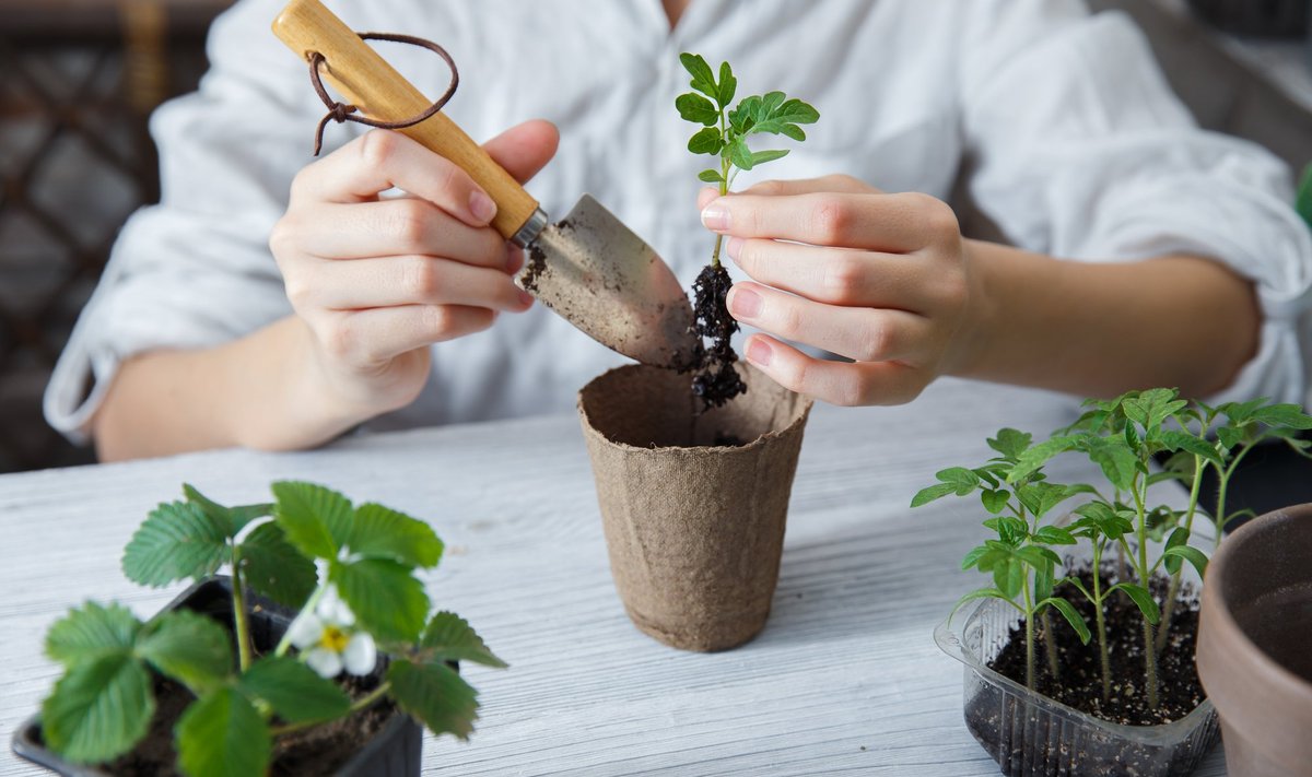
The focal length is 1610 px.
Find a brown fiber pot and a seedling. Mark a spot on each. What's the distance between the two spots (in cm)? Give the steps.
Brown fiber pot: pixel (691, 498), depth: about 50.0 cm
Seedling: pixel (729, 161), depth: about 48.8 cm
Difference in the image plane: about 10.4 cm
Depth difference = 50.0 - 48.8 = 1.2 cm
Distance = sqrt(difference in the image plane^2 + depth difference^2) = sqrt(10.4^2 + 1.2^2) = 10.5 cm
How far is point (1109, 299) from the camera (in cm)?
65.5
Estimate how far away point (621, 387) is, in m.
0.55
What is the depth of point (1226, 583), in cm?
43.0
